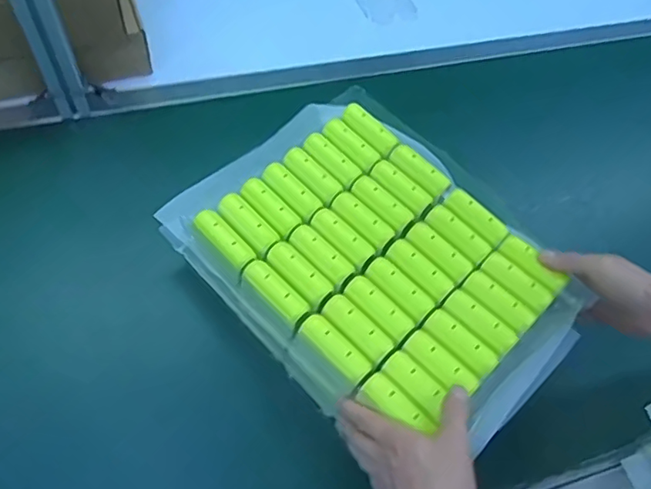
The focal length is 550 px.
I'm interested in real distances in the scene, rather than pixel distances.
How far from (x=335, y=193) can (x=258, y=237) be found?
10.0 centimetres

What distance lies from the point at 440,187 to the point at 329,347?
23.0cm

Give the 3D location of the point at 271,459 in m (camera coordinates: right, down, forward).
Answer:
(-0.100, 0.400, 1.027)

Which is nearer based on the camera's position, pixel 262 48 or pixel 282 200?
pixel 282 200

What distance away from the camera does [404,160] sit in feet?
2.089

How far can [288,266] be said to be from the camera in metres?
0.561

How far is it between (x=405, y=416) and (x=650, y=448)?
0.276 metres

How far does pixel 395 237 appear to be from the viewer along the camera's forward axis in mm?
597

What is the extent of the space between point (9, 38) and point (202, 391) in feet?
2.120

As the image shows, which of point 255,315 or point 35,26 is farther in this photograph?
point 35,26

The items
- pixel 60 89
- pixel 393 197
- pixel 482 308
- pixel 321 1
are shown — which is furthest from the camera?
pixel 321 1

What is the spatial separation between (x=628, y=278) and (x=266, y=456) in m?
0.734

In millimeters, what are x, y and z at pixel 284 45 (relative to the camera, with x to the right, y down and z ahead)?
(-84, -407, 1130)

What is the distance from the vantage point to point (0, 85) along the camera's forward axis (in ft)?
2.451

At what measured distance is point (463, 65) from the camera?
87.5 centimetres

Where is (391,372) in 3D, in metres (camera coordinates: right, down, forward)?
(0.062, 0.119, 0.517)

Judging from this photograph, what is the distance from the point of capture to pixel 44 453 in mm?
874

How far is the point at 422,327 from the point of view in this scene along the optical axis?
54.2 cm

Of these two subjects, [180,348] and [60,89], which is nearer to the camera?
[60,89]

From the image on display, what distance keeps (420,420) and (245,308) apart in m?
0.216

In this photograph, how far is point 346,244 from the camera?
1.904ft

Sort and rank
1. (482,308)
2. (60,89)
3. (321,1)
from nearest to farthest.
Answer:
(482,308) < (60,89) < (321,1)

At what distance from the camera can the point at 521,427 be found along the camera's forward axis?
676 mm
